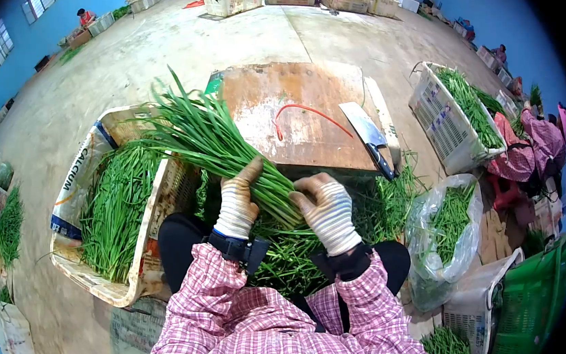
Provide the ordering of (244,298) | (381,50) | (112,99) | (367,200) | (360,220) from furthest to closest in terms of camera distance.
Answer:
(381,50) → (112,99) → (367,200) → (360,220) → (244,298)

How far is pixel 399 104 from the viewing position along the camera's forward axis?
1286mm

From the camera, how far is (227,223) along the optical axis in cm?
33.2

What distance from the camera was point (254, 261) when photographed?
34.9 cm

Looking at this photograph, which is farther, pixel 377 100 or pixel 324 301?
pixel 377 100

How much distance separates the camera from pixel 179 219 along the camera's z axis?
15.82 inches

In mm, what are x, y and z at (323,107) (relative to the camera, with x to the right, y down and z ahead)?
(127, -215, 619)

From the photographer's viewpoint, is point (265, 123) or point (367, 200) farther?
point (367, 200)

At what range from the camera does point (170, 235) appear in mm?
393

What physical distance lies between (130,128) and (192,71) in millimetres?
767

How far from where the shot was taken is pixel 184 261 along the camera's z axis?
0.41 m

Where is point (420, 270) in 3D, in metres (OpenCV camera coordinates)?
(0.534, 0.341, 0.616)

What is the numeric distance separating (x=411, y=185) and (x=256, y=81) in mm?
898

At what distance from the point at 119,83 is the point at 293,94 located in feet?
5.50

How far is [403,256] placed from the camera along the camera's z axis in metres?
0.42

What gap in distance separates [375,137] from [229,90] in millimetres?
472

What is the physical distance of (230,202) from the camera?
1.099 feet

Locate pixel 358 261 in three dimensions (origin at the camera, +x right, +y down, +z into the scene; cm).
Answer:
(12.7, 13.8, 31.3)

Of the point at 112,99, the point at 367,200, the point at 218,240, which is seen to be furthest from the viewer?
the point at 112,99

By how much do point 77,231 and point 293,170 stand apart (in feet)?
2.91

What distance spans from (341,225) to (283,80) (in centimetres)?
53.6

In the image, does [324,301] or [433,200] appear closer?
[324,301]

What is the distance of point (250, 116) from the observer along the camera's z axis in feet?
1.88
